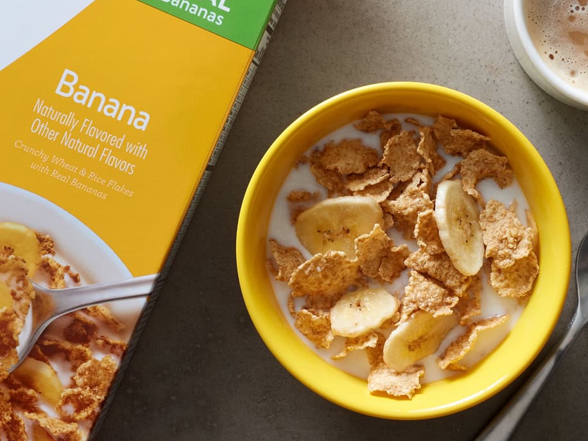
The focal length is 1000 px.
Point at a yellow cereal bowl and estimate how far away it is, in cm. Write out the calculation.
Position in the image: (497, 357)
Edge pixels: (260, 161), (544, 343)
Apparent size = √((544 - 260)² + (343 - 161)²) = 337 px
True size ≈ 12.7 cm
Depth = focal length · true size / apparent size = 1000 · 12.7 / 337 = 37.7 cm
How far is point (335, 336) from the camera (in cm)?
38.9
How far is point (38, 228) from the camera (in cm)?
38.3
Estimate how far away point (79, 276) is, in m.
0.383
